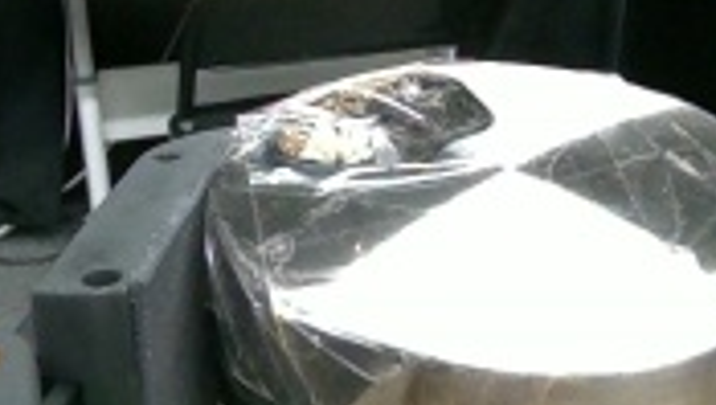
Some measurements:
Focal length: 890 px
closer one (the point at x=194, y=362, the point at x=6, y=284)	the point at x=194, y=362
the point at x=235, y=190 camera range	82 mm
farther from camera (the point at x=333, y=312 vs the point at x=660, y=2)	the point at x=660, y=2
the point at x=292, y=321 distance to camera	68 mm
